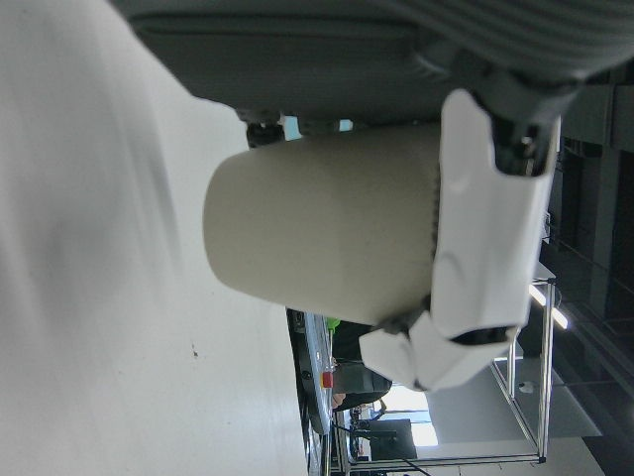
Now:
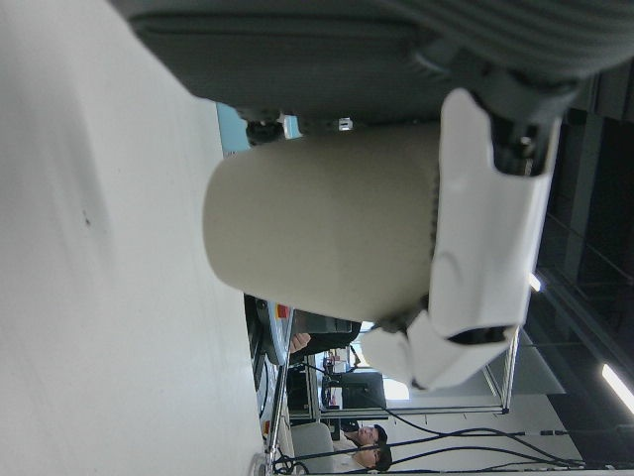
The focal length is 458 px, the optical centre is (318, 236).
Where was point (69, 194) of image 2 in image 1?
[182, 335]
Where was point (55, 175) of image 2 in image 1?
[174, 321]
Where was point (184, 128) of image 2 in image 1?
hidden
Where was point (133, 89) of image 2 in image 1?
hidden
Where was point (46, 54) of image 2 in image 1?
[165, 214]
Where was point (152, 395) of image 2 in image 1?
out of view
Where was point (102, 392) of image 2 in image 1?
out of view
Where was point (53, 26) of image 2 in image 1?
[170, 187]
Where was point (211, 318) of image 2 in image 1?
[274, 407]
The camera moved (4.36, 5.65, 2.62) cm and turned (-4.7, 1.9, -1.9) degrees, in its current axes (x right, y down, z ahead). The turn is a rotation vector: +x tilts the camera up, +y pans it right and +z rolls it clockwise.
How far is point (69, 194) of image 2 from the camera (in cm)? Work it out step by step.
Same point in image 1: (182, 335)
Lens distortion: small
Corrected for the turn = (182, 335) rotated by (4.7, -1.9, 1.9) degrees = (165, 292)
Parallax in y = 292 - 194 = 98 px
Pixels from centre = 292 - 236 = 56 px
Depth = (focal length * move down - pixels from centre * move ahead) / parallax = (458 * 5.65 - 56 * 2.62) / 98 = (2587.7 - 146.72) / 98 = 2440.98 / 98 = 24.9 cm
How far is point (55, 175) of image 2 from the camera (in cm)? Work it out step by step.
Same point in image 1: (174, 321)
Lens distortion: small
Corrected for the turn = (174, 321) rotated by (4.7, -1.9, 1.9) degrees = (157, 278)
Parallax in y = 278 - 175 = 103 px
Pixels from centre = 278 - 236 = 42 px
Depth = (focal length * move down - pixels from centre * move ahead) / parallax = (458 * 5.65 - 42 * 2.62) / 103 = (2587.7 - 110.04) / 103 = 2477.66 / 103 = 24.1 cm
